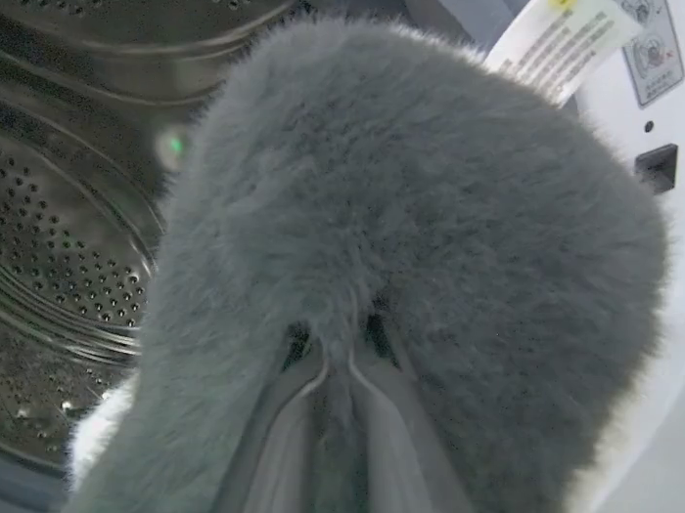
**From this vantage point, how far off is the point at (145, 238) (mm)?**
It's 541 mm away.

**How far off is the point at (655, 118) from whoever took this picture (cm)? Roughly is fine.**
It's about 20 cm away.

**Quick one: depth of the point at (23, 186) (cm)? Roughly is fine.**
I'd say 48 cm.

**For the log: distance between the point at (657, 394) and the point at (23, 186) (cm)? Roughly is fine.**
roughly 57 cm

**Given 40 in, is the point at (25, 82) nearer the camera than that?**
yes

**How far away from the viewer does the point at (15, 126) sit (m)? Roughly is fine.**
Close to 0.46 m.

